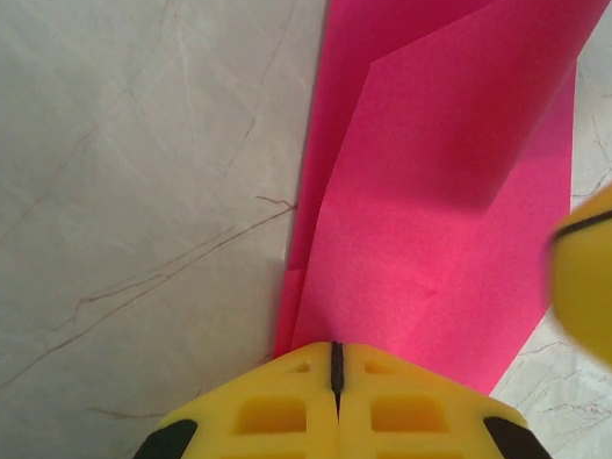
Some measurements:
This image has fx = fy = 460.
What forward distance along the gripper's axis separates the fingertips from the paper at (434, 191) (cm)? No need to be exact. 3cm.
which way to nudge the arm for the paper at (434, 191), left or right Right.
